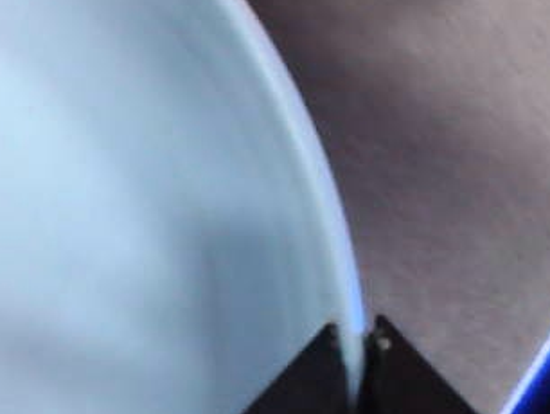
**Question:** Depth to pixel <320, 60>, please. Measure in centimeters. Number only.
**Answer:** 31.8

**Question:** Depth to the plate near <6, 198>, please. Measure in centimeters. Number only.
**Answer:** 19.7

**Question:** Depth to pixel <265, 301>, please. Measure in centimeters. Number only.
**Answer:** 16.2

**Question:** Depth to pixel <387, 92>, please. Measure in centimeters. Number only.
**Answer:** 30.9

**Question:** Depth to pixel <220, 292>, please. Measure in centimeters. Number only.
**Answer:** 17.6

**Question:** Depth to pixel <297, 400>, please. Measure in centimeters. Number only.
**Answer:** 10.2

